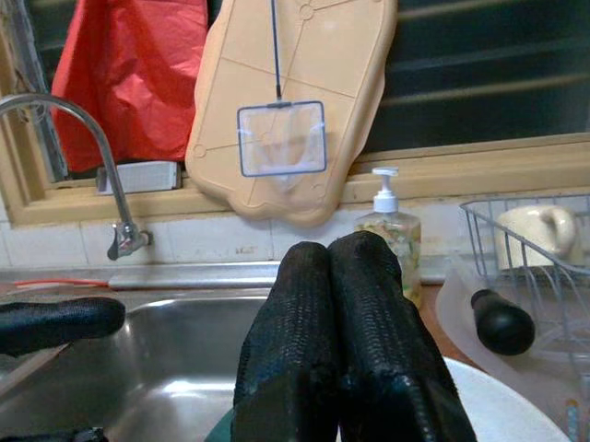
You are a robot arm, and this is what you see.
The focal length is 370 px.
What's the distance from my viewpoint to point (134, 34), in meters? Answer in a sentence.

The range from the camera to point (134, 34) is 0.63 m.

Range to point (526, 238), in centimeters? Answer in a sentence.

Relative to the camera, point (526, 238) sits at a depth of 41 cm.

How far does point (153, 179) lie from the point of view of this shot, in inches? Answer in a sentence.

In camera coordinates, point (153, 179) has a depth of 27 in.

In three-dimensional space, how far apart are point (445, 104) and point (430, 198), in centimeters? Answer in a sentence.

The distance of point (445, 104) from point (430, 198) is about 16 cm.

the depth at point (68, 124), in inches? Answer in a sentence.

The distance from the camera to point (68, 124) is 24 in.

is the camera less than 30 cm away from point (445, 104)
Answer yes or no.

No

